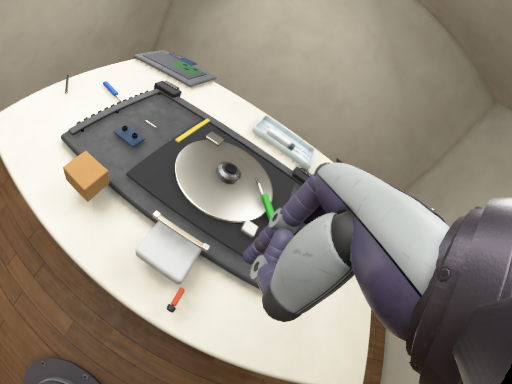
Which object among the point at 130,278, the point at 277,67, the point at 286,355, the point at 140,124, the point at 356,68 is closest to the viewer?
the point at 130,278

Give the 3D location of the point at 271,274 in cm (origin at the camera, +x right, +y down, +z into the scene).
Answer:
(0.9, 4.9, 11.6)

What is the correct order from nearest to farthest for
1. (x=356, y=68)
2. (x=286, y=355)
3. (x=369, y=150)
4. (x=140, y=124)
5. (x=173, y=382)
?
(x=286, y=355)
(x=140, y=124)
(x=173, y=382)
(x=356, y=68)
(x=369, y=150)

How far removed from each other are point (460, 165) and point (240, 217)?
282.3 centimetres

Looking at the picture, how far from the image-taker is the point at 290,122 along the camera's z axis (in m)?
2.61

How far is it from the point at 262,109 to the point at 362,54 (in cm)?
147.1

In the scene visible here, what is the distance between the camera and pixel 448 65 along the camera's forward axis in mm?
1366

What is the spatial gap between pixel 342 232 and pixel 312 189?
0.208 feet

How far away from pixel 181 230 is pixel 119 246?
0.18 metres

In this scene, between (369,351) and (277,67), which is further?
(277,67)

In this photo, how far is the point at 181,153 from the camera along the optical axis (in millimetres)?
614

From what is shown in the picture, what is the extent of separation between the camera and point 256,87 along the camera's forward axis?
2.46 m

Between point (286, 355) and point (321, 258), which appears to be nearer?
point (321, 258)

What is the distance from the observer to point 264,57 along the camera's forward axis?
217.9cm

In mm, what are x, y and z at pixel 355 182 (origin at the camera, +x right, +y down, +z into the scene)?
(45, -4, 87)

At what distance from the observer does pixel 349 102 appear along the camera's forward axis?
86.00 inches

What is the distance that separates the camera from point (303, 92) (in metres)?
2.31

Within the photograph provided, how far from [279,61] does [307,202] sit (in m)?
2.58

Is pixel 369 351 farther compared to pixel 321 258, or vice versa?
pixel 369 351

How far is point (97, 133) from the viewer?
51.5 cm

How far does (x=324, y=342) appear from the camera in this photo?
1.616 ft

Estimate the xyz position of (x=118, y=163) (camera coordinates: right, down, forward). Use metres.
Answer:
(-0.393, -0.081, 0.502)

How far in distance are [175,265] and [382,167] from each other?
2.90 m
